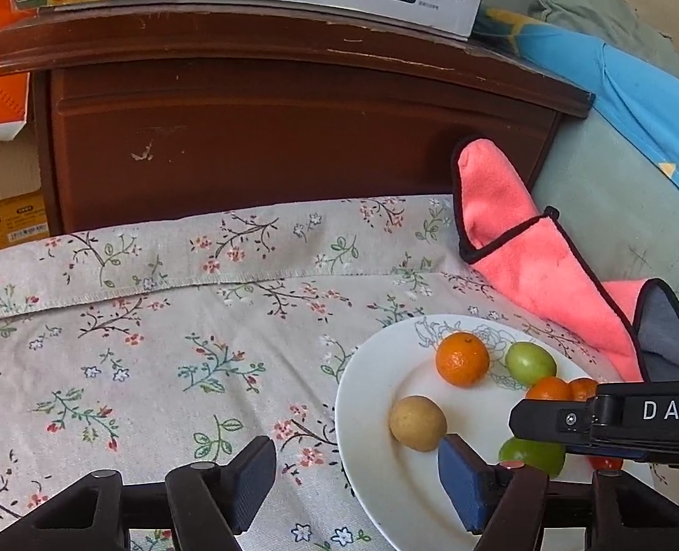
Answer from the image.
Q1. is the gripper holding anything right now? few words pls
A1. No, the jaws are open and empty

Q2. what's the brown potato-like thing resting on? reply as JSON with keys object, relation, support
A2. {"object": "brown potato-like thing", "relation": "on", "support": "white plate"}

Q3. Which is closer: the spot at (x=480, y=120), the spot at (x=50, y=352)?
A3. the spot at (x=50, y=352)

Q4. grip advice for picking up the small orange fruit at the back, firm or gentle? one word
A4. Gentle

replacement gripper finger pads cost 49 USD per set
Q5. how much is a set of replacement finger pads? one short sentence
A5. A set of replacement finger pads costs 49 USD.

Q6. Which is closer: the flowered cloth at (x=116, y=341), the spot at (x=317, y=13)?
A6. the flowered cloth at (x=116, y=341)

